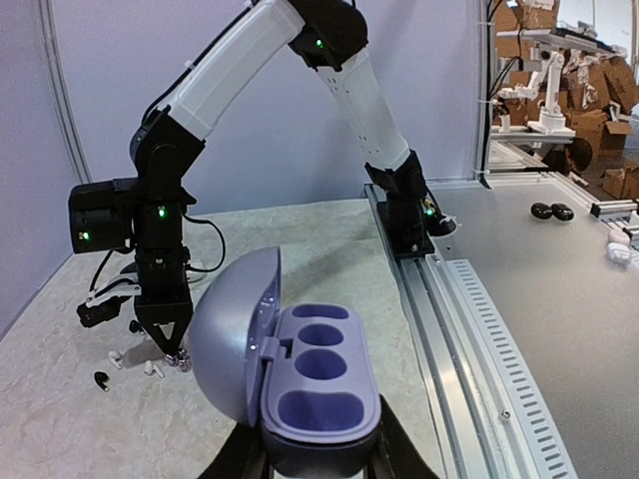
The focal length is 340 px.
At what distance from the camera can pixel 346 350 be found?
86mm

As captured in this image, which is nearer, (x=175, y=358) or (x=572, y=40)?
(x=175, y=358)

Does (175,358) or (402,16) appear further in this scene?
(402,16)

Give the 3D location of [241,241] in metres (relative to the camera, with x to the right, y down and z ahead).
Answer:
(-0.143, 0.014, 0.635)

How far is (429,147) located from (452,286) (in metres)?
0.41

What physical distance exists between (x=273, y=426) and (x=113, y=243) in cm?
31.8

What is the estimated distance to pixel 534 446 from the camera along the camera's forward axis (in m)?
0.24

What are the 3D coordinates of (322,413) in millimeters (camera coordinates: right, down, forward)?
(1, 40, 69)

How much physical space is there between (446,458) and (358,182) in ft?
2.08

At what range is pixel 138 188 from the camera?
0.31 meters

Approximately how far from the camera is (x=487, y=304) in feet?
1.38

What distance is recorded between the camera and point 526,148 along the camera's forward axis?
1068 mm

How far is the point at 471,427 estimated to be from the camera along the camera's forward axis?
27.5 cm

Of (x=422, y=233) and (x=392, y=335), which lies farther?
(x=422, y=233)

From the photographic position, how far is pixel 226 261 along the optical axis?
1.914ft

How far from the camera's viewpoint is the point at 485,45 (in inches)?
24.09

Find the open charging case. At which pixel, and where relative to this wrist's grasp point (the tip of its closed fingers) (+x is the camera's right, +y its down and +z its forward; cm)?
[319, 389], offset (0.0, -1.8, -2.3)

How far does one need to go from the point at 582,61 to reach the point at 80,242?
4.44 meters
